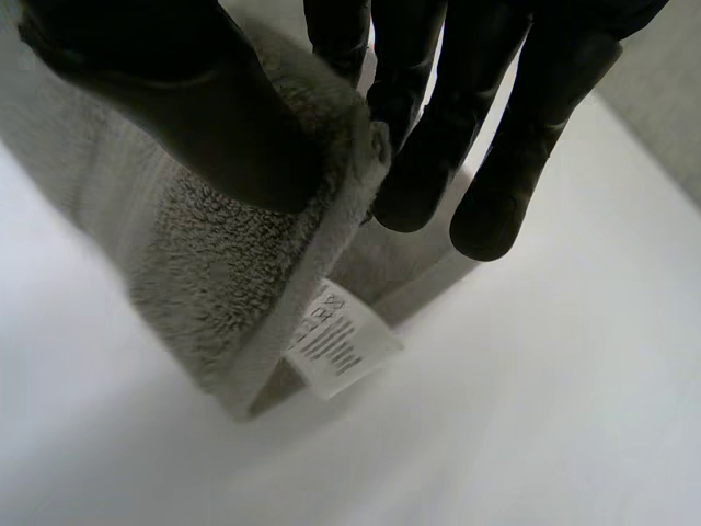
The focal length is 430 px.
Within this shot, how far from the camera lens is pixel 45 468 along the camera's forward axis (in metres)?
0.180

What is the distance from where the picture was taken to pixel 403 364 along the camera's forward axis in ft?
0.838

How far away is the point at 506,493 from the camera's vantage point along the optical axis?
0.813 ft

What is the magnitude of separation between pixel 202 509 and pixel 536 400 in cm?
21.1

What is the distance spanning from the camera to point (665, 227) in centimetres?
47.9

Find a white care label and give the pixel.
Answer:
(334, 349)

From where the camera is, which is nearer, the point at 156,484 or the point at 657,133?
the point at 156,484

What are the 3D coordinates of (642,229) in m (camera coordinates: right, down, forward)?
(0.311, -0.031, 0.450)

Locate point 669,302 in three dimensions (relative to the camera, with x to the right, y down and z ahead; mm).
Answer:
(304, 41, 402)

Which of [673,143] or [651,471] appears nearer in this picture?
[651,471]

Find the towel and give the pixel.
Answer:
[208,275]

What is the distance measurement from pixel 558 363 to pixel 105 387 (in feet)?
0.926

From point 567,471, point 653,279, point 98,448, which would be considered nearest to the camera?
point 98,448

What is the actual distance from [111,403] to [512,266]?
0.278 m

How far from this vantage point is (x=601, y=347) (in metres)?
0.330

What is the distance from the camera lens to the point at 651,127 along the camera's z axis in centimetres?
55.7

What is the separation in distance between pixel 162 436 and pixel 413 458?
130 mm

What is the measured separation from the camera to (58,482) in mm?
180

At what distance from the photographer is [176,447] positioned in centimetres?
19.8
